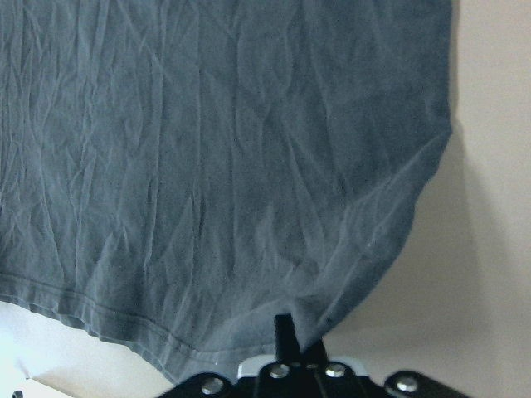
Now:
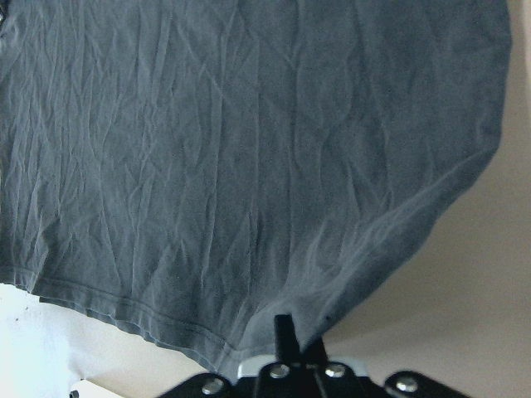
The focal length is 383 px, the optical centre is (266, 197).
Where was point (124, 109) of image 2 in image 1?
[64, 89]
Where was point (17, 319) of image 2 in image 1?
out of view
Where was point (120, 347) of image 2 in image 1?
[66, 343]
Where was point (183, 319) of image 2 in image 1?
[125, 311]
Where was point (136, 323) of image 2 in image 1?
[79, 317]
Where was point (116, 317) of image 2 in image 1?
[59, 311]
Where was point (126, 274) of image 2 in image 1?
[69, 265]
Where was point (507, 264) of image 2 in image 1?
[449, 240]
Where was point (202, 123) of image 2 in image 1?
[143, 101]
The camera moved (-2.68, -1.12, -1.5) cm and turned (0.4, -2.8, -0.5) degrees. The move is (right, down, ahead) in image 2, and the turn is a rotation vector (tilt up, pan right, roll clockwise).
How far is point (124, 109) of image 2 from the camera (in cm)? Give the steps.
Same point in image 1: (64, 89)
Lens distortion: small
With the camera's turn undone = (64, 89) rotated by (-0.4, 2.8, 0.5) degrees = (89, 93)
Parallax in x = 89 - 124 = -35 px
Pixels from centre = 89 - 266 = -177 px
Depth = (focal length · move right - pixels from centre · move ahead) / parallax = (383 · (-2.68) - (-177) · (-1.5)) / (-35) = (-1026.44 - 265.5) / (-35) = -1291.94 / (-35) = 36.9 cm
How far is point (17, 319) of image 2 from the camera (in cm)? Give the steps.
Same point in image 1: out of view, so can't triangulate
Estimated depth ≈ 50.3 cm
